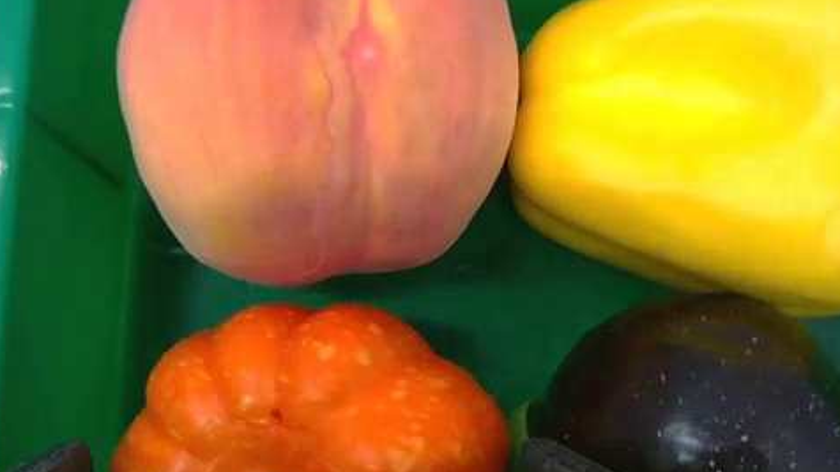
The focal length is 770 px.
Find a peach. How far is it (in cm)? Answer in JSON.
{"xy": [317, 85], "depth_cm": 12.6}
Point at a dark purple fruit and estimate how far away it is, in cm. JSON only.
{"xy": [704, 432], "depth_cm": 12.2}
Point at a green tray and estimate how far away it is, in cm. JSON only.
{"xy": [4, 253], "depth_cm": 13.9}
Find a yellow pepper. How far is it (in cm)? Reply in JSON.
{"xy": [791, 112], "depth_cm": 13.3}
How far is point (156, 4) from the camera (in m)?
0.13
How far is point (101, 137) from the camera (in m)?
0.17
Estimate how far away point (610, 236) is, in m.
0.15
